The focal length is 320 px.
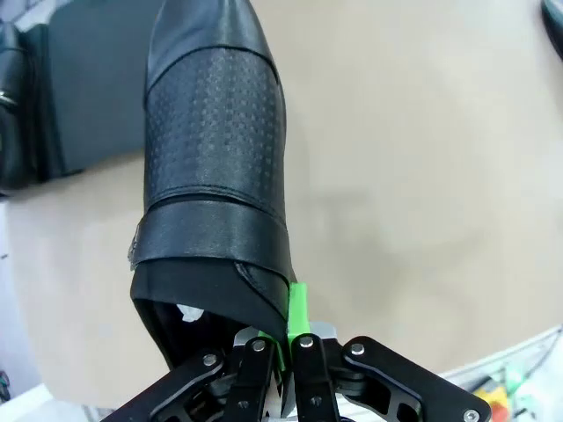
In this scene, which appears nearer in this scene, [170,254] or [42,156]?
[170,254]

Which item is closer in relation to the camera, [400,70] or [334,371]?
[334,371]

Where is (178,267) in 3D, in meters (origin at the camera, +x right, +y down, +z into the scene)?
(-0.035, 0.018, 0.104)

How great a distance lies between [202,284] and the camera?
0.338ft

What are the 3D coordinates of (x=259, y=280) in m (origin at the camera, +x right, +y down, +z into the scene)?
(-0.008, 0.023, 0.111)

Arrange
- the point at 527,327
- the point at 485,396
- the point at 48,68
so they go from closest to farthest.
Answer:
the point at 48,68
the point at 527,327
the point at 485,396

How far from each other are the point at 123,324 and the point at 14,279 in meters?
0.27

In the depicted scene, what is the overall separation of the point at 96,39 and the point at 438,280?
55.7 cm

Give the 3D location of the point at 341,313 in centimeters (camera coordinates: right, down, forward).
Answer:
(7.6, 12.5, 39.2)

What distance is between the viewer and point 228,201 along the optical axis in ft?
0.37

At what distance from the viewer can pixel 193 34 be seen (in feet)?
0.42

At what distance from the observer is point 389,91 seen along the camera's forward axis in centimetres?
39.4

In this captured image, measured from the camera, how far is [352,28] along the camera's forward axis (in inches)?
15.73

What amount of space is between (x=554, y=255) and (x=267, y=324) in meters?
0.50

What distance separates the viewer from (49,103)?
1.131 feet

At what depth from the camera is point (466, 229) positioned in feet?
1.25

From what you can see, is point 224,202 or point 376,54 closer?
point 224,202

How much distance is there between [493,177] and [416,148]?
4.91 inches

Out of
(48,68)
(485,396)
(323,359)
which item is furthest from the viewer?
(485,396)

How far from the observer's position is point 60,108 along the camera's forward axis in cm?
34.6

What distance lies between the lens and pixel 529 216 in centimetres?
37.3

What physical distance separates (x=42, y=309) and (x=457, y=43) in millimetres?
814

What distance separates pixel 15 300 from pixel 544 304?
920mm
